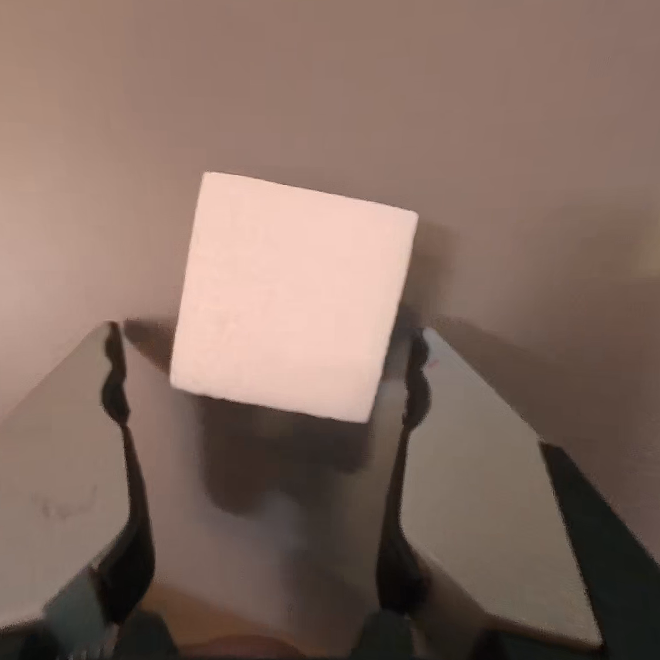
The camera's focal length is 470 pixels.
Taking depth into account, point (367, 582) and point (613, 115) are 17.3 centimeters apart.
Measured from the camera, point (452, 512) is 7.6 centimeters away.
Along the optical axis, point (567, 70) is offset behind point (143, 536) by 9.1 centimeters.
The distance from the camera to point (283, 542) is 16.5 centimeters.
